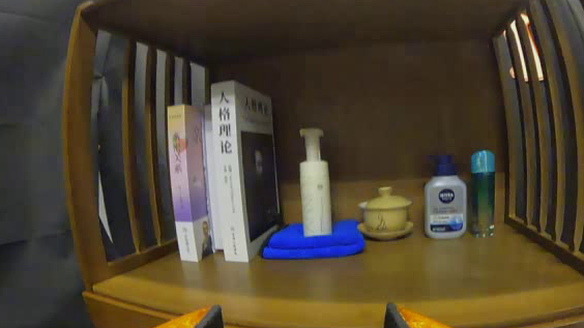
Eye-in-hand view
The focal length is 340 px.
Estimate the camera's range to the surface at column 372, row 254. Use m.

Approx. 0.415 m

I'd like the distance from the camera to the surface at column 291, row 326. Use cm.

Approx. 24.3 cm

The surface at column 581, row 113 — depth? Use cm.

Approx. 25.7 cm

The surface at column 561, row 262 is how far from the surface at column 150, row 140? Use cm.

Approx. 55.6 cm

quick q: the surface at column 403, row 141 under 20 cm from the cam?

Nope

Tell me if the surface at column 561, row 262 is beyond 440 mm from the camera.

Nope

